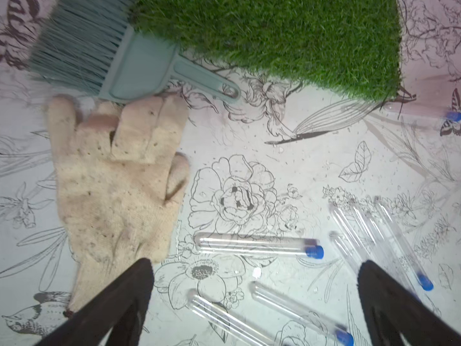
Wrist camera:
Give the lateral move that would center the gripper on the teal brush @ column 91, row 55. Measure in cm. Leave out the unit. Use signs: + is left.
+16.3
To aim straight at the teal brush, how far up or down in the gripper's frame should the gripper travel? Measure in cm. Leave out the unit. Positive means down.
-7.0
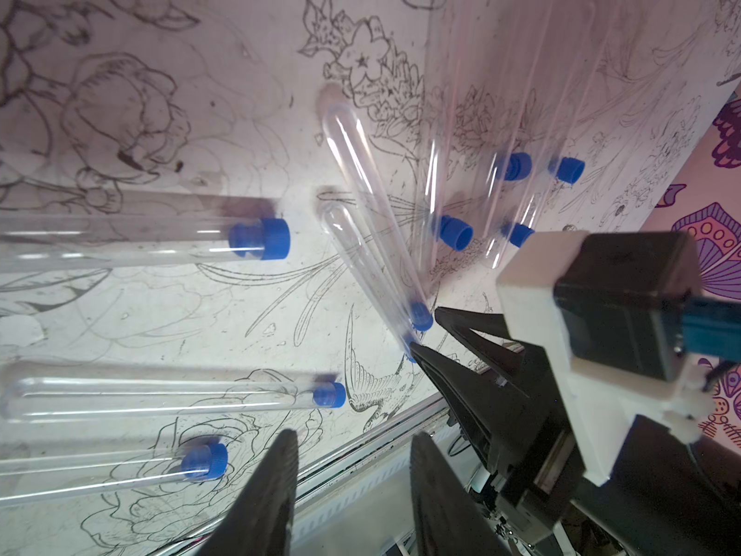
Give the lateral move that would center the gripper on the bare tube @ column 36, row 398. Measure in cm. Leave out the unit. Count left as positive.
+11.5
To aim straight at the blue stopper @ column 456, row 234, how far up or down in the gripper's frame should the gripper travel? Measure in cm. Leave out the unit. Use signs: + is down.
-2.6
